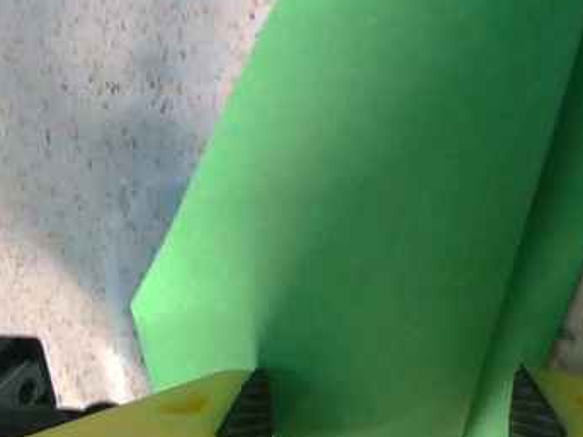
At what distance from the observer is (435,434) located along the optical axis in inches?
3.88

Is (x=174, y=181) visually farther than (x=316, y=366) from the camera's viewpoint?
Yes

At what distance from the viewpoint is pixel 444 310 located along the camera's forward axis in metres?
0.090

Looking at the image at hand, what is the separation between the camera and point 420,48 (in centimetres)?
7.6

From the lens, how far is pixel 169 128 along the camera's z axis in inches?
6.88

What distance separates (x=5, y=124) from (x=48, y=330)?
87 mm

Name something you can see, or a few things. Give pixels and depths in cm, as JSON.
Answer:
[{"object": "green paper", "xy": [446, 131], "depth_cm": 7.9}]

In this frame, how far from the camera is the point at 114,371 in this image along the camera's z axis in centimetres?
23.1

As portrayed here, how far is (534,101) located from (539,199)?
15 mm

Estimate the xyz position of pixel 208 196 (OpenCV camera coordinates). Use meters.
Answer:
(-0.012, -0.003, 0.097)

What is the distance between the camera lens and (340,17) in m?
0.079

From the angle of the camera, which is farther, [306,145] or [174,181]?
[174,181]

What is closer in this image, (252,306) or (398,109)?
(398,109)

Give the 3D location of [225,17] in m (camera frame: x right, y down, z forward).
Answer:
(-0.014, -0.044, 0.146)

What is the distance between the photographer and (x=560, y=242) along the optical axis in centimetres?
8.5

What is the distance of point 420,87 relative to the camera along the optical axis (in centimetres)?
7.8

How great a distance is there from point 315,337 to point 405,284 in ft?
0.052
